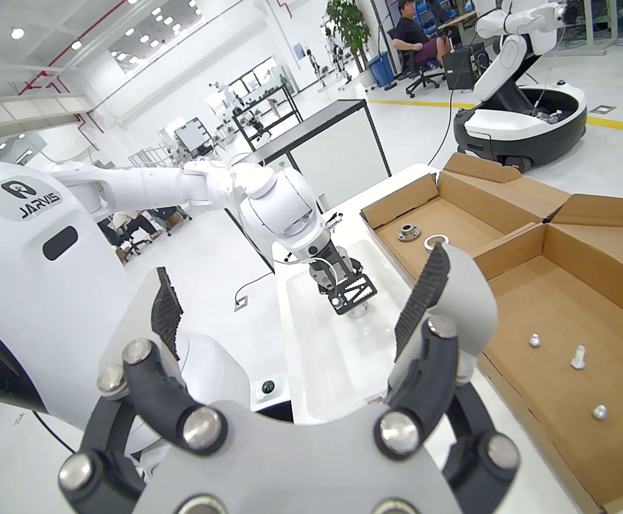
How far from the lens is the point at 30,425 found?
236.5 cm

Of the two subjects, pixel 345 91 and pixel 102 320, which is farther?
pixel 345 91

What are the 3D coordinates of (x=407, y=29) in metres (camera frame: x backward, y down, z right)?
(-3.904, -3.586, 1.500)

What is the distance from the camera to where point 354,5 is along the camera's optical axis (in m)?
4.47

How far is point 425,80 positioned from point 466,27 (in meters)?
1.04

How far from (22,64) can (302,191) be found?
7.44 metres

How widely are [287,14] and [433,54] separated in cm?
329.4

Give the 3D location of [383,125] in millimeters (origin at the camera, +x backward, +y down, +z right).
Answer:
(-3618, -1835, 980)

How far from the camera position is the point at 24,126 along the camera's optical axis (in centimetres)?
452.4

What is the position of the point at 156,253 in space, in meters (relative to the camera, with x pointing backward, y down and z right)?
(-4.653, -0.052, -2.878)

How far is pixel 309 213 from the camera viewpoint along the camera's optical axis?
0.41m

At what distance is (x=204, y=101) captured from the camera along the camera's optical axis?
18.764 ft

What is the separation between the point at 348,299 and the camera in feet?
1.27

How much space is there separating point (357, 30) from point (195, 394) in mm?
6186

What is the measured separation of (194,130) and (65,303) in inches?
247.32

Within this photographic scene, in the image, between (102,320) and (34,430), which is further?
(34,430)

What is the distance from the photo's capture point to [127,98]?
5.45 meters

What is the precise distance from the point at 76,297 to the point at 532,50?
2.11 m

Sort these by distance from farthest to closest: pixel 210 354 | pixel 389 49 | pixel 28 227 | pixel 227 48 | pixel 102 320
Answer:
pixel 227 48 → pixel 389 49 → pixel 210 354 → pixel 102 320 → pixel 28 227

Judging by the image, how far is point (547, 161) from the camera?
1.53 meters

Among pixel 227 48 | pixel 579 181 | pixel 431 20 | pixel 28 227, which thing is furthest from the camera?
pixel 227 48

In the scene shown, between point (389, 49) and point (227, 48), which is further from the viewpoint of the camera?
point (227, 48)

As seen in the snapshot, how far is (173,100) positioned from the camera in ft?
18.40
